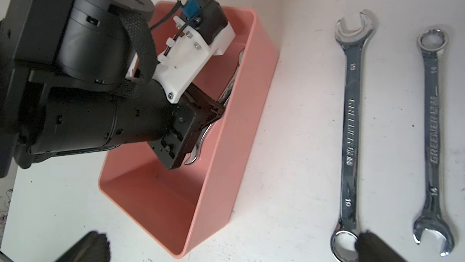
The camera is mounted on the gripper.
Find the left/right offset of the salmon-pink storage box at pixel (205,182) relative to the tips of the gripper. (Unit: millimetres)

left 17 millimetres

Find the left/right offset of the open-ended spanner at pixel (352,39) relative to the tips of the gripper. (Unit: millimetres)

right 134 millimetres

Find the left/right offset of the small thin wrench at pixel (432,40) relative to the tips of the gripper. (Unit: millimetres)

right 192 millimetres

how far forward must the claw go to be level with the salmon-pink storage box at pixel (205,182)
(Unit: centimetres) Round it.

about 12 centimetres

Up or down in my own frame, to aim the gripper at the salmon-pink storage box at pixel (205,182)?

down

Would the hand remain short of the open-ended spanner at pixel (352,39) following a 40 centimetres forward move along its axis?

no

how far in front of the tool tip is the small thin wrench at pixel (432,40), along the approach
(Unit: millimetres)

about 176 millimetres

